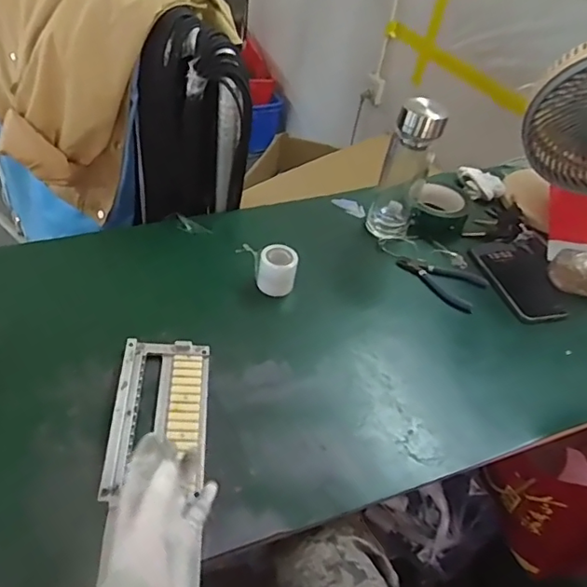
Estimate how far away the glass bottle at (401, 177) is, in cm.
81.3
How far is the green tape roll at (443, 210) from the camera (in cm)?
88.2
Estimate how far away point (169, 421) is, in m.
0.581
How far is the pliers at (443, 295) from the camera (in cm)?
80.7
